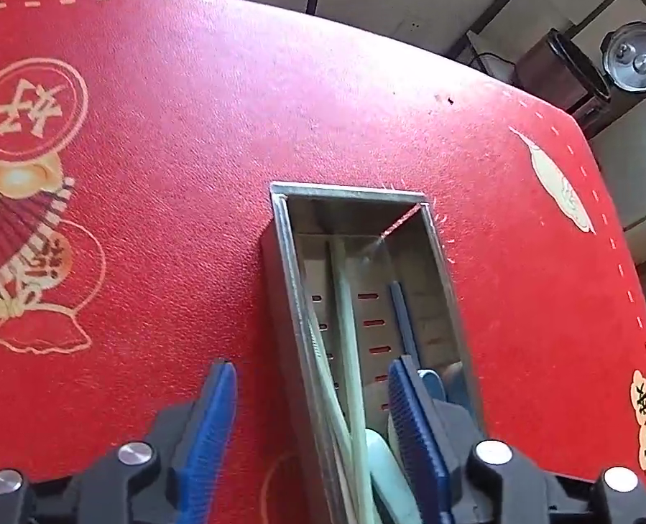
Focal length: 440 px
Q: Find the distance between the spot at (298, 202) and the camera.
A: About 21.9 centimetres
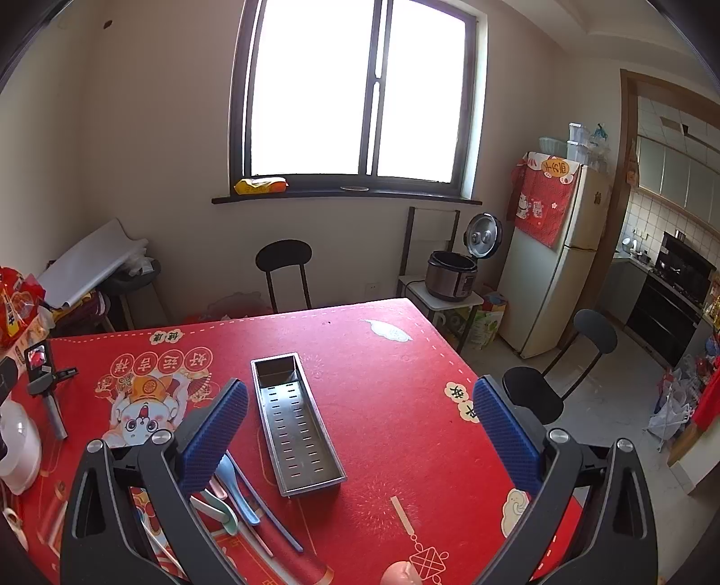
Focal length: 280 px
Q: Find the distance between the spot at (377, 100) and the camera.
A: About 122.2 centimetres
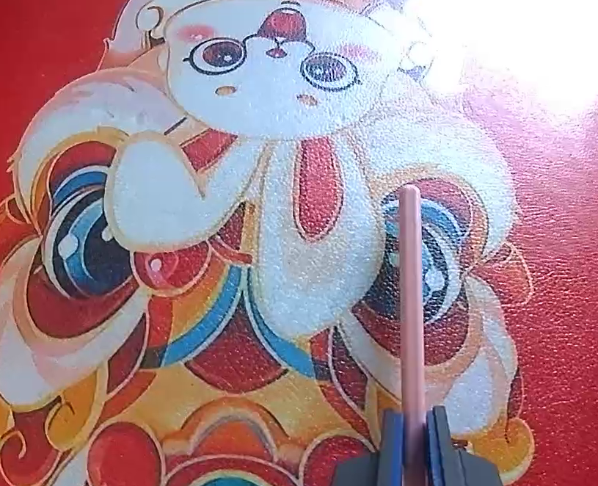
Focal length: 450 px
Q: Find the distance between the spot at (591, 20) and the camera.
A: About 31.2 centimetres
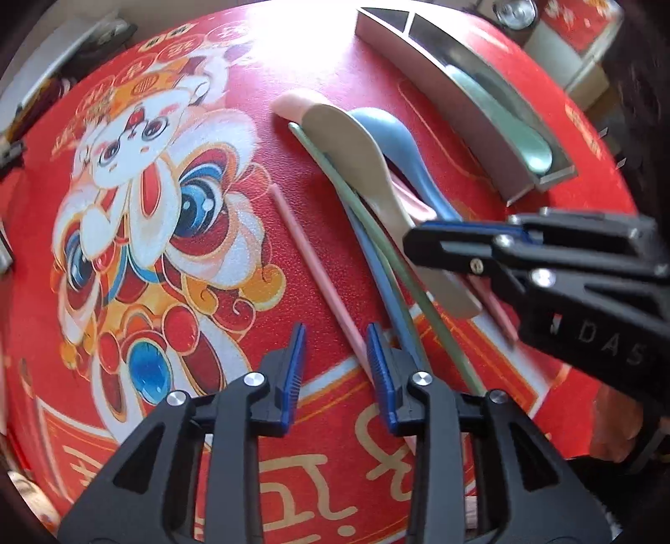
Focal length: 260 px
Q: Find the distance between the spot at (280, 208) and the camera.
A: About 13.9 centimetres
